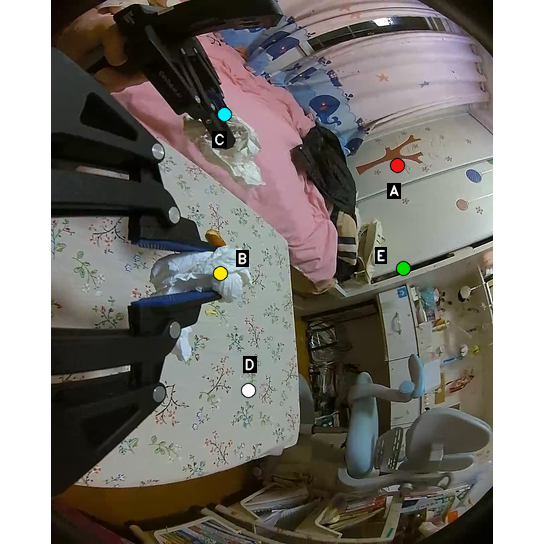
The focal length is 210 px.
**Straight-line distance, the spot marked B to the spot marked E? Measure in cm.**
The Euclidean distance from the spot marked B to the spot marked E measures 123.9 cm.

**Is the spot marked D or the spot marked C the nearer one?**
Out of the spot marked D and the spot marked C, closest to the camera is the spot marked C.

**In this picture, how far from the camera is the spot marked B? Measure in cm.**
The distance between the lens and the spot marked B is 10.8 cm.

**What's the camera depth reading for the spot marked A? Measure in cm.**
The z-distance from the camera to the spot marked A is 117.9 cm.

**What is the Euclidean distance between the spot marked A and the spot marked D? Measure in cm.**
The direct distance between the spot marked A and the spot marked D works out to 167.1 cm.

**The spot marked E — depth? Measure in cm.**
The depth of the spot marked E is 102.8 cm.

